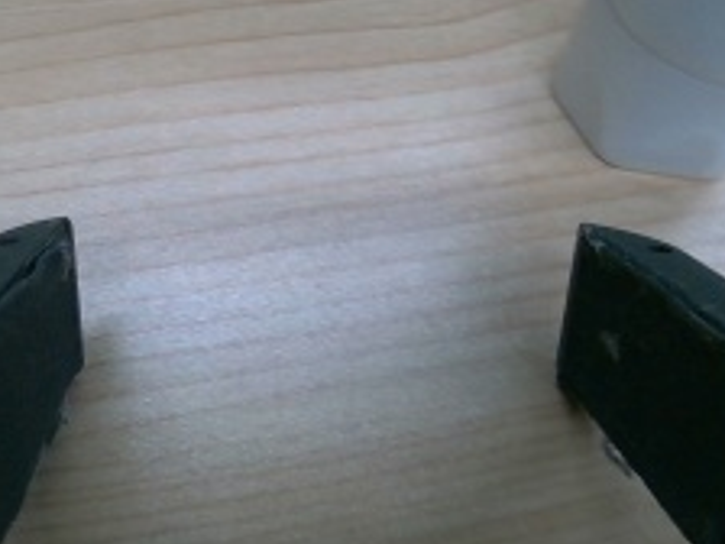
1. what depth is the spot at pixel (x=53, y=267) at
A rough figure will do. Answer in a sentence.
The range from the camera to the spot at pixel (x=53, y=267) is 8 centimeters.
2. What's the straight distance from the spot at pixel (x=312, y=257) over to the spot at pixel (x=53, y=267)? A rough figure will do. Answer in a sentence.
Between the spot at pixel (x=312, y=257) and the spot at pixel (x=53, y=267), the distance is 5 centimeters.
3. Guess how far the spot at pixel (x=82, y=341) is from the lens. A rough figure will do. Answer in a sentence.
The camera's distance to the spot at pixel (x=82, y=341) comes out to 10 centimeters.
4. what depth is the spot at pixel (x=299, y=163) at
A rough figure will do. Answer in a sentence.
From where the picture was taken, the spot at pixel (x=299, y=163) is about 12 centimeters away.
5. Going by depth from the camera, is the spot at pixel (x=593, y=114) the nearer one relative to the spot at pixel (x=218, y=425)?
No
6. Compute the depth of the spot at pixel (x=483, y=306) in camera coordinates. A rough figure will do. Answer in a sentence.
Seen from the camera, the spot at pixel (x=483, y=306) lies at a depth of 12 centimeters.
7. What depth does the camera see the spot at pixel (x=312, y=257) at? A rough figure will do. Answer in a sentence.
From where the picture was taken, the spot at pixel (x=312, y=257) is about 11 centimeters away.
